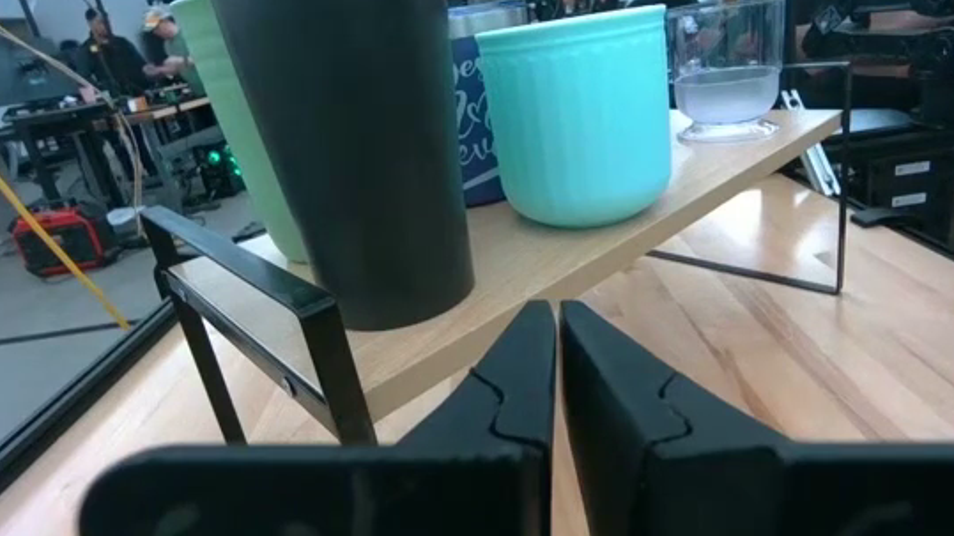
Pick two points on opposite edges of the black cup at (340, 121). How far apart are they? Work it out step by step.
True size ≈ 6.3 cm
Edges: (261, 133), (454, 106)
Apparent size = sqrt((454 - 261)^2 + (133 - 106)^2) = 195 px
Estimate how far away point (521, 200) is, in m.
0.265
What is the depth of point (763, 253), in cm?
54.3
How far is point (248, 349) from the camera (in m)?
0.215
